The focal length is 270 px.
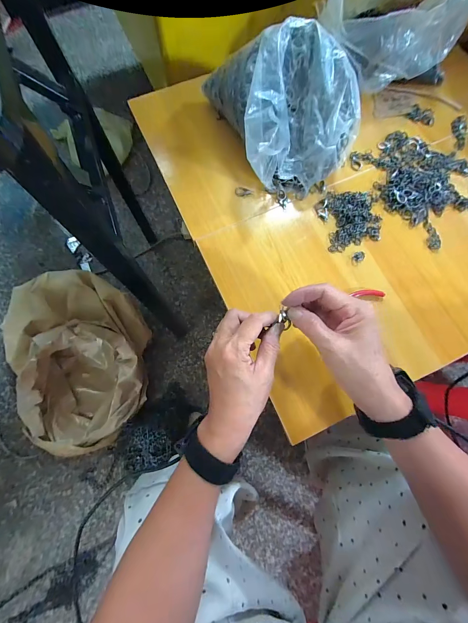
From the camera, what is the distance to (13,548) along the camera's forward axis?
70.5 cm

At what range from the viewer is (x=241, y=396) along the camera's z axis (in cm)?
25.5

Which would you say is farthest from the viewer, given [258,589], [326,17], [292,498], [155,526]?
[292,498]

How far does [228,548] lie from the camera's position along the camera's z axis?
0.369 meters

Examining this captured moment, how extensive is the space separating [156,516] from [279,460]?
0.577 metres

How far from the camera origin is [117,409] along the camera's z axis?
0.733 m

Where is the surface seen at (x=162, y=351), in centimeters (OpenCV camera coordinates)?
(-21.8, 12.3, 84.1)

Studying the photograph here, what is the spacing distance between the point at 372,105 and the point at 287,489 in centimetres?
88.6

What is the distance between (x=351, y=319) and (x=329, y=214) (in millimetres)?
211

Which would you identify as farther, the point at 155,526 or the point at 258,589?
the point at 258,589

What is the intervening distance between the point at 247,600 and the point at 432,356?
1.210 feet

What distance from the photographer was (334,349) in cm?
25.1

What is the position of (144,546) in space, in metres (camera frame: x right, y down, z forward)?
(-0.085, 0.222, 0.260)

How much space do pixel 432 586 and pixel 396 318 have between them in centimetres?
29.7

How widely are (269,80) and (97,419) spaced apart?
2.747 ft

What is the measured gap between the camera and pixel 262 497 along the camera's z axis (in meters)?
0.744

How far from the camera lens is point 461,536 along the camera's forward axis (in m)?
0.252

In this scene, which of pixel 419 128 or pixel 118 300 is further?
pixel 118 300

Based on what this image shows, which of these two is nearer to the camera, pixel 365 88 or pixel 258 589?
pixel 258 589

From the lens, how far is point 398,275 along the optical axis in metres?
0.377

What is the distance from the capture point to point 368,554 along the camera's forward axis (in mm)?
365

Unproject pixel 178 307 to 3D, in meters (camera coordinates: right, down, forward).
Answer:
(-0.180, -0.014, 0.890)

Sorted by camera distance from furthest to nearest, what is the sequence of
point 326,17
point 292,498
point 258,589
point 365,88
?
point 292,498 → point 365,88 → point 326,17 → point 258,589
